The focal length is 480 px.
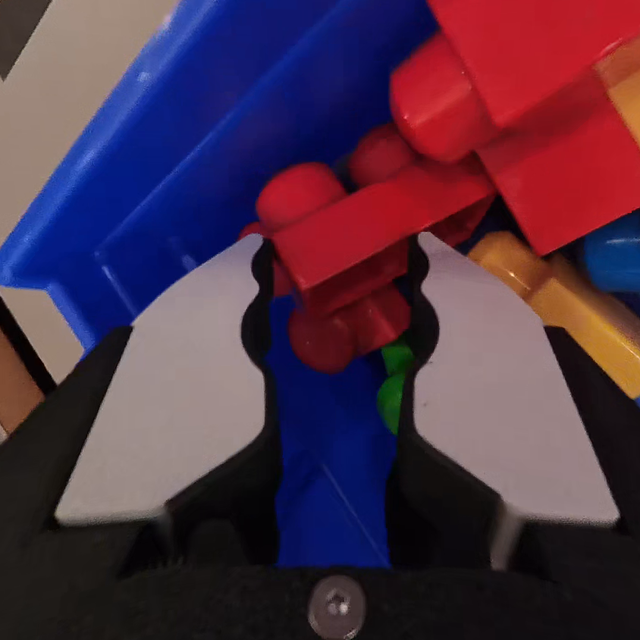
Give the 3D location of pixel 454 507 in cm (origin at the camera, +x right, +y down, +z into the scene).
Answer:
(1.9, 2.6, 7.0)

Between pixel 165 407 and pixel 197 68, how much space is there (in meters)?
0.06

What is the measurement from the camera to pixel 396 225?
126 millimetres

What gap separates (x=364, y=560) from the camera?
0.17 meters

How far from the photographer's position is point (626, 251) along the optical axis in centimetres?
11.6

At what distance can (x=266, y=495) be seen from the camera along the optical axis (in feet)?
0.26

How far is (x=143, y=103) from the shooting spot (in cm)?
8.5

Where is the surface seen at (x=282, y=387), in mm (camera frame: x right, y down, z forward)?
(-12, 22, 168)

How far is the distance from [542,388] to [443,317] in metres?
0.02

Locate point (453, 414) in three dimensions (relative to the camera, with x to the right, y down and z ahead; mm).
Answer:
(21, 14, 75)

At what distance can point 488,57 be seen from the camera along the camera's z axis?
0.09 meters

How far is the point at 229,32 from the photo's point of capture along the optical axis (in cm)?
7.7

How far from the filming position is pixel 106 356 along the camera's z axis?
3.48 inches

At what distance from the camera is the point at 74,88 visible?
228 mm

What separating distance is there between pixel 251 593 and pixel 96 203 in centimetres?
9.3
